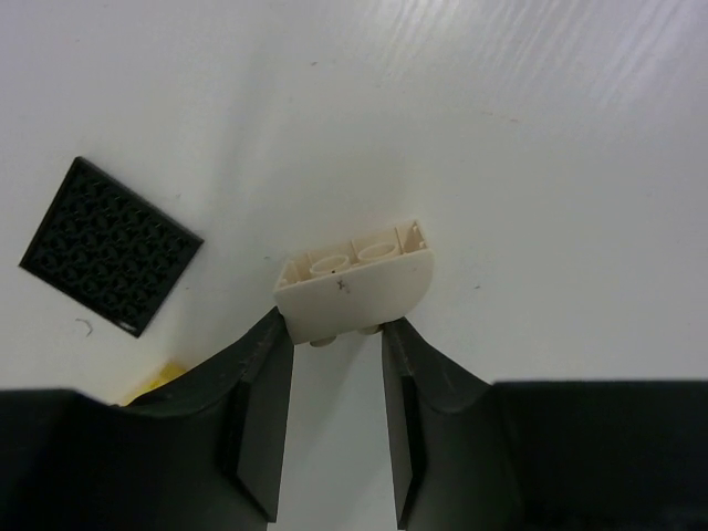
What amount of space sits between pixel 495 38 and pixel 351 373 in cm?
12.6

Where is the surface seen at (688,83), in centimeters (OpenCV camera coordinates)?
(10.1, -5.6, 13.2)

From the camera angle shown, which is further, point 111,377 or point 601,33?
point 111,377

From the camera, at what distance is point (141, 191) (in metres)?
0.15

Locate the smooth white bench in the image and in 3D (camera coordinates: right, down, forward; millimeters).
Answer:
(531, 133), at (55, -42, 138)

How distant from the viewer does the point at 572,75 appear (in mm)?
132

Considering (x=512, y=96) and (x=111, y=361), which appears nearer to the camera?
(x=512, y=96)

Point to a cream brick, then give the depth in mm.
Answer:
(354,282), 125 mm

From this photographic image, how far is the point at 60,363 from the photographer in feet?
0.56

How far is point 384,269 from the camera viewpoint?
124 mm

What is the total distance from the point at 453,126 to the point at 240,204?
0.07 m

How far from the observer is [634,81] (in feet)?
0.43

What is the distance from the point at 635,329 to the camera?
0.16 m

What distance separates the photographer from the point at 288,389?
0.13m

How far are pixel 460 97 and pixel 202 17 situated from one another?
8.2cm

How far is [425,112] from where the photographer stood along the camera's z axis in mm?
136

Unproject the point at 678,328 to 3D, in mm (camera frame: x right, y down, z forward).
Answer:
(120, 23, 161)

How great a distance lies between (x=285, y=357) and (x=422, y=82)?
94 mm

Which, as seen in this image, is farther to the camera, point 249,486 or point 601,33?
point 601,33
